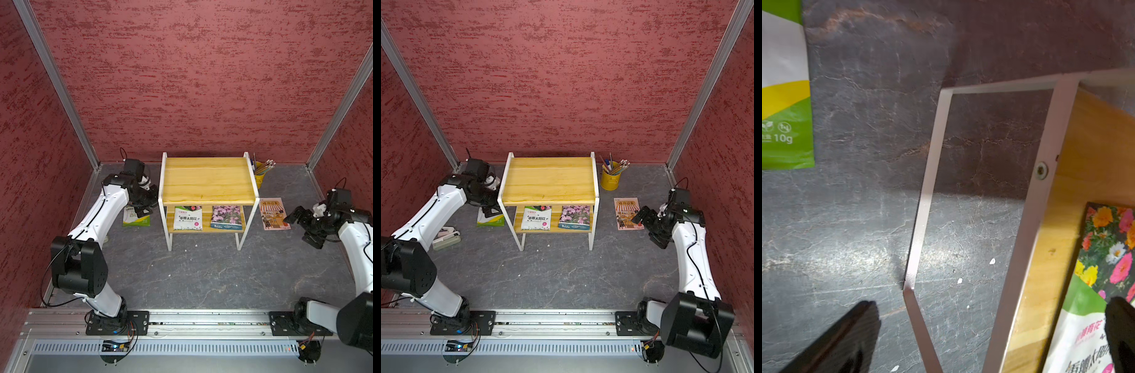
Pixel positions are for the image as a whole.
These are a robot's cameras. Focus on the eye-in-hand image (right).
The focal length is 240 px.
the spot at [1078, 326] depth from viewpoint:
4.8 inches
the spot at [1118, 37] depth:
11.4 inches
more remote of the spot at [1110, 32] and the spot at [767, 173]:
the spot at [1110, 32]
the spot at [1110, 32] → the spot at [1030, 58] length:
5.7 inches
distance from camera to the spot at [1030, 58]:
9.9 inches
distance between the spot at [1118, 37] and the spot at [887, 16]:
12.1 inches
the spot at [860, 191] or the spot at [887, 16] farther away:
the spot at [860, 191]
